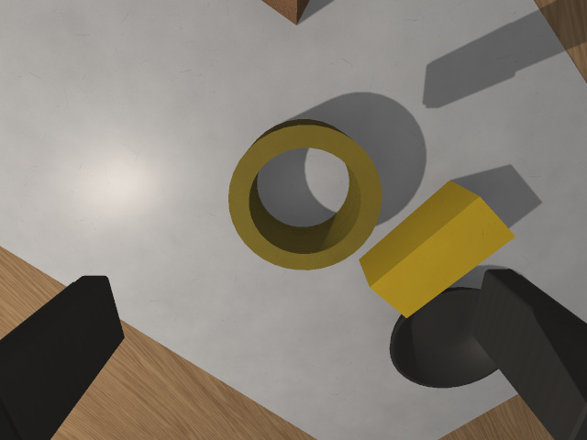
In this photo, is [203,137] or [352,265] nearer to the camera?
[203,137]

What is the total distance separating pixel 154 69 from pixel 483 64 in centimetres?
23.5

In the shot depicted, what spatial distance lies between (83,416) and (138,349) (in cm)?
13.8

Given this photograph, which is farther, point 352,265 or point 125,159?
point 352,265

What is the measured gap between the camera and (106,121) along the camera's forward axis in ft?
0.74

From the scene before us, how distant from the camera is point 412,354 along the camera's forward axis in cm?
30.2

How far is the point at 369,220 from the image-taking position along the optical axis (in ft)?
0.68

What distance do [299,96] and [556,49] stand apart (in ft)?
0.59

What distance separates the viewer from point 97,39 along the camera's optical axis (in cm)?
20.6

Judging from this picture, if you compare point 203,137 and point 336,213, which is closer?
point 203,137

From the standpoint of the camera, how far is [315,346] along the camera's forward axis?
314 mm

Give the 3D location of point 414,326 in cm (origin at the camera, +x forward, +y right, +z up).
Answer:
(29.8, 12.1, -10.7)

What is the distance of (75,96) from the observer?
0.22m

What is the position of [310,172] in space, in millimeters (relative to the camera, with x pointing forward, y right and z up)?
(242, 14, 38)

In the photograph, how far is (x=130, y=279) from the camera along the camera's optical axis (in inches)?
11.10

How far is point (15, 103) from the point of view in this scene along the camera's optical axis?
222mm

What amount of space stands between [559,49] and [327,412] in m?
0.41
